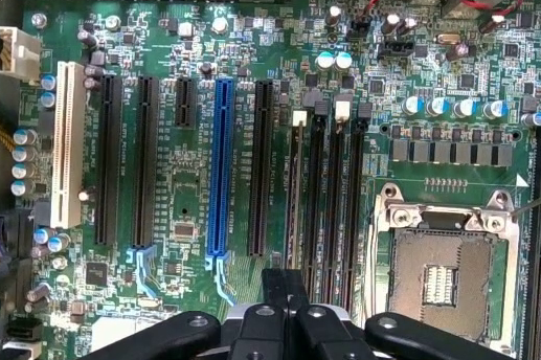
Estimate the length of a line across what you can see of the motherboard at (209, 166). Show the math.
Real size ≈ 27.3 cm
Opposite edges: (13, 172), (535, 158)
Size in pixels = √((535 - 13)² + (172 - 158)²) = 522 px
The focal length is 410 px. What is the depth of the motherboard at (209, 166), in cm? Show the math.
Depth = focal length · real size / size in pixels = 410 · 27.3 / 522 = 21.4 cm
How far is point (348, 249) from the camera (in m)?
0.212
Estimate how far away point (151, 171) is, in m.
0.220
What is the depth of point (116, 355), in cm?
8.8
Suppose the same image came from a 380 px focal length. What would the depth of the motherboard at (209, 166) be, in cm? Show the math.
Depth = focal length · real size / size in pixels = 380 · 27.3 / 522 = 19.9 cm
